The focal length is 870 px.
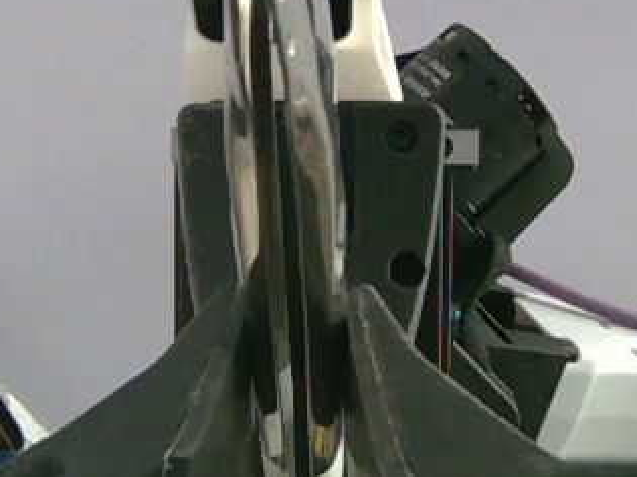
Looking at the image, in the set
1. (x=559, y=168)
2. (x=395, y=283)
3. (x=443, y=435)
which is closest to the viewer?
(x=443, y=435)

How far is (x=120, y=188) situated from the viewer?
74.9 centimetres

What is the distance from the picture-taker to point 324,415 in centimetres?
13.7

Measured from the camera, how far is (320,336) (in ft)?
0.430

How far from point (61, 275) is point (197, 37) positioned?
0.559 metres

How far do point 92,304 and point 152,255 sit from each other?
2.69 inches

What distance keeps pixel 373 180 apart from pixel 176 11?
57.2 cm

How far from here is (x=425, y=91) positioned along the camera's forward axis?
29.7 cm

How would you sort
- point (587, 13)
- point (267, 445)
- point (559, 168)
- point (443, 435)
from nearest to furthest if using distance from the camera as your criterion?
point (443, 435), point (267, 445), point (559, 168), point (587, 13)

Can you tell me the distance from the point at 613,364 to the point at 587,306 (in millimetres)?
45

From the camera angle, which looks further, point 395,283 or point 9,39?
point 9,39

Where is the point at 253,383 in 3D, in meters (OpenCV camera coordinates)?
(-0.010, 0.021, 0.130)

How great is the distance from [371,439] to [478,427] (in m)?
0.011

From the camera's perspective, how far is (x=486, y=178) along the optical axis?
0.296 m

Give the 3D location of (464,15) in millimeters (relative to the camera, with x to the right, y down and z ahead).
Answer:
(121, -187, 718)

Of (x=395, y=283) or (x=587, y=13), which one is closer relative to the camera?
(x=395, y=283)

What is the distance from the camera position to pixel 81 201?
0.751m

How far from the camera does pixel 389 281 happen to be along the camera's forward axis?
19.7 centimetres

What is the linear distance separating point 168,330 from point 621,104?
43.0cm

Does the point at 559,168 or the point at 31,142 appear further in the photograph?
the point at 31,142

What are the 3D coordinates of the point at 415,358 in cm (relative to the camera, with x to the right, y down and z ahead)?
(1.2, 1.5, 10.8)

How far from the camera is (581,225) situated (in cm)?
73.3

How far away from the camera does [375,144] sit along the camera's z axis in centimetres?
21.1
